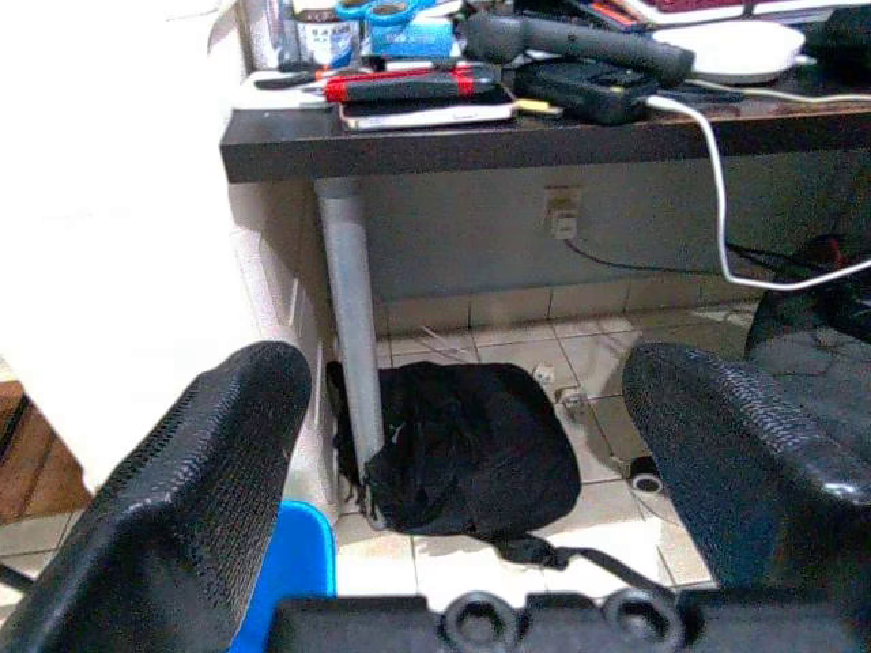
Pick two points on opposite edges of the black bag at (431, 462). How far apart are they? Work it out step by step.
Actual span ≈ 38.6 cm
Edge pixels: (337, 459), (578, 467)
Span in pixels = √((578 - 337)² + (467 - 459)²) = 241 px
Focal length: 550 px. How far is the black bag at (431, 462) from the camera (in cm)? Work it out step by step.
Depth = focal length × actual span / span in pixels = 550 × 38.6 / 241 = 88.1 cm
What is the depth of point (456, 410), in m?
0.896
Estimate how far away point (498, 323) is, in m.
1.256
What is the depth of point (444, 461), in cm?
82.9
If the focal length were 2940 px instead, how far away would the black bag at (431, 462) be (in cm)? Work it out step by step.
Depth = focal length × actual span / span in pixels = 2940 × 38.6 / 241 = 470.9 cm
